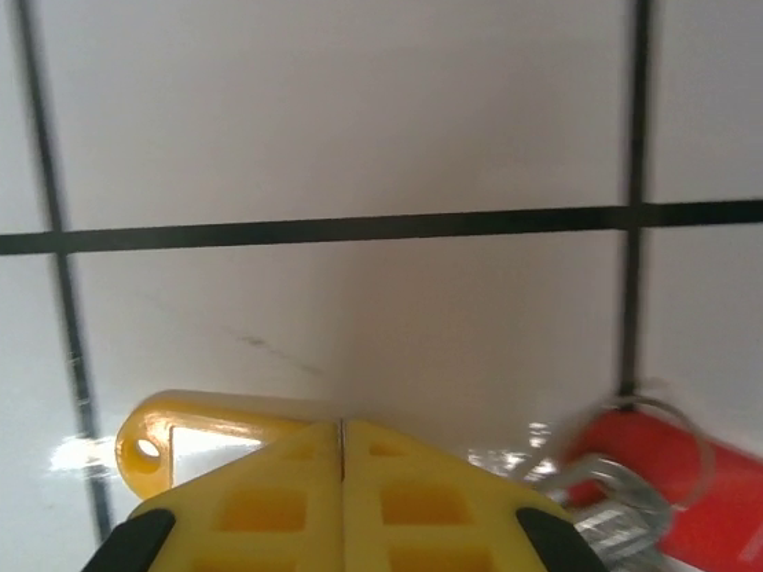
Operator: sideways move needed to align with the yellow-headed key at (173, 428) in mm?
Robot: Left by 32 millimeters
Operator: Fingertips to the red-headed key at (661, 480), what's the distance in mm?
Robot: Around 54 millimeters
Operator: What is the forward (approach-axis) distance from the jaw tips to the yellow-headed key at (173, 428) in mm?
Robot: Around 9 millimeters
